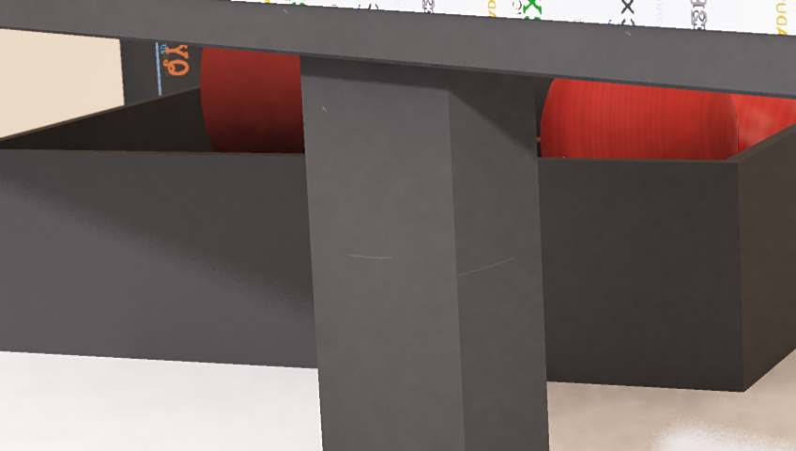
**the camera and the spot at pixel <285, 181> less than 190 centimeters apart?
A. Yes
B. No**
A. Yes

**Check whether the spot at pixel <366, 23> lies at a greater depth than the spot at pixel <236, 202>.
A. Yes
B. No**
B. No

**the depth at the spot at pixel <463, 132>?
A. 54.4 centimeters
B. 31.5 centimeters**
A. 54.4 centimeters

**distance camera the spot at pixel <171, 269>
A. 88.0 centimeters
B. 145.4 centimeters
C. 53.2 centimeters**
A. 88.0 centimeters

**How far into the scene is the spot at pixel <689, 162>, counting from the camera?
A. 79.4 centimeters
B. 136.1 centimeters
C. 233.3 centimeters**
A. 79.4 centimeters

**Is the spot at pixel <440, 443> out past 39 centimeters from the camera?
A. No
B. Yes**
B. Yes

